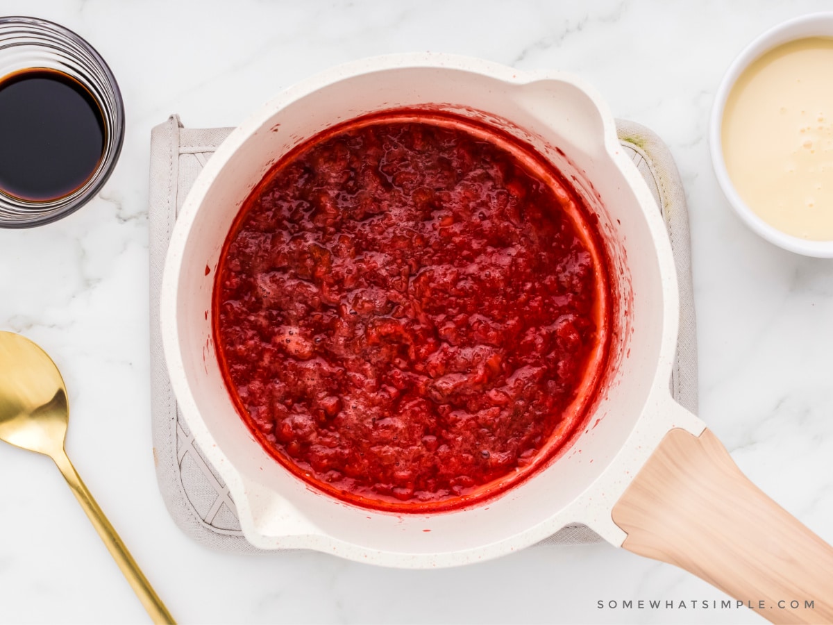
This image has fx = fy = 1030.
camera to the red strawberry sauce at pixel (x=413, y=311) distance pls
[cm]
36.2

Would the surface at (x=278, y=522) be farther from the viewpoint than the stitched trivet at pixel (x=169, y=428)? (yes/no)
no

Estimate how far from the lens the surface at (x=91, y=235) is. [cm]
40.8

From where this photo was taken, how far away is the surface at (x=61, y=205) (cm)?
39.6

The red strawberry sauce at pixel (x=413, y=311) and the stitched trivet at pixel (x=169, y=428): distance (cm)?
11.0

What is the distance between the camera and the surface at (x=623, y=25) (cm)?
40.9

